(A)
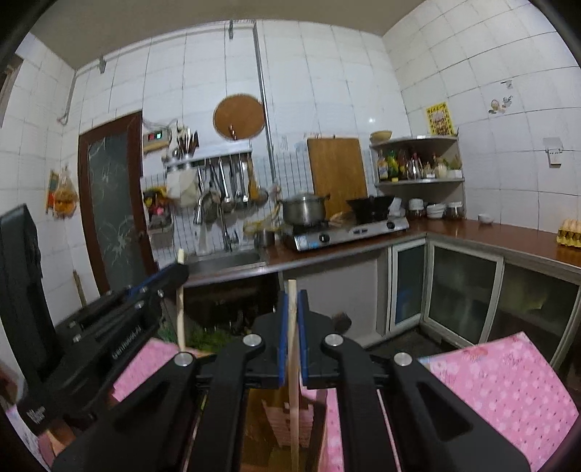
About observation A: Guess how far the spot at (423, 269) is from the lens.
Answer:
Around 4.0 ft
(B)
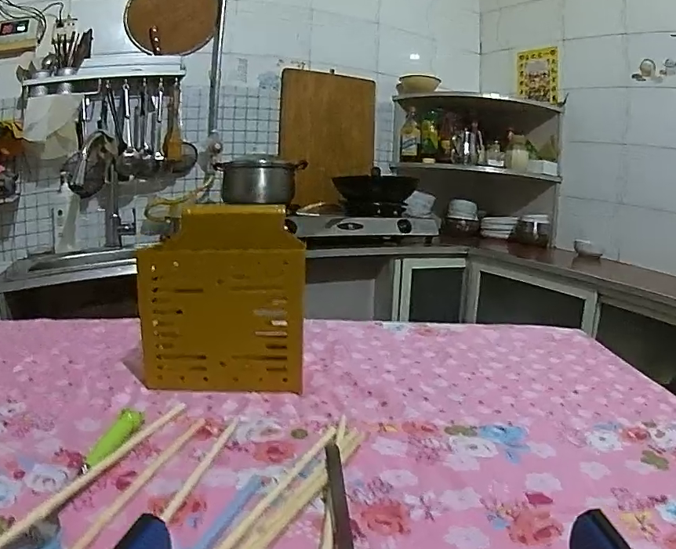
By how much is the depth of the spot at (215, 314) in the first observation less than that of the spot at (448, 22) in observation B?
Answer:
3.0 ft
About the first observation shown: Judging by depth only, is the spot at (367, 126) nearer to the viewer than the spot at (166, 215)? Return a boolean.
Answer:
False
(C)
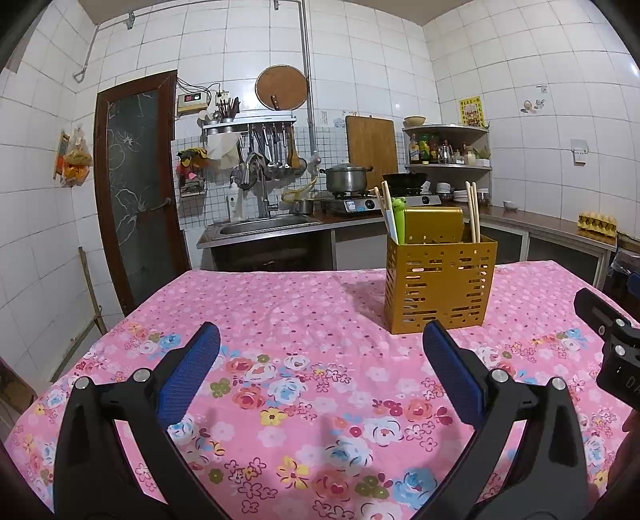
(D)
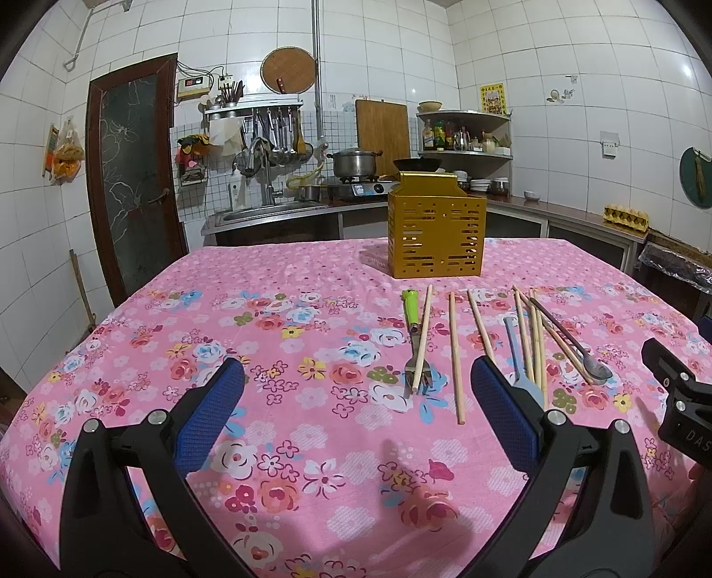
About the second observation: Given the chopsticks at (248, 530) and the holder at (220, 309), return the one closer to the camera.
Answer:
The chopsticks
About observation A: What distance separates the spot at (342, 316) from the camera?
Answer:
Around 3.9 ft
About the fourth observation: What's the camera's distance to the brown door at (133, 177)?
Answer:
Around 3.8 ft
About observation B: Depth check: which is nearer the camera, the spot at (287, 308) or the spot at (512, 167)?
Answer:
The spot at (287, 308)
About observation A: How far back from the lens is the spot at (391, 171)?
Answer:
Around 5.1 ft
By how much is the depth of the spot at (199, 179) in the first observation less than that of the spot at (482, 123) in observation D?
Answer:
1.3 ft
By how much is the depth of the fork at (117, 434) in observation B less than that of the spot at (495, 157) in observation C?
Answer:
3.8 ft
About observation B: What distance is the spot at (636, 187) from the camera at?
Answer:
Around 5.3 ft
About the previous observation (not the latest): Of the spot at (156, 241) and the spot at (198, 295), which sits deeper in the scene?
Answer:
The spot at (156, 241)
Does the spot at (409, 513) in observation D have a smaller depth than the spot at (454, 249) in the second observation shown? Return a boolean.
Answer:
True
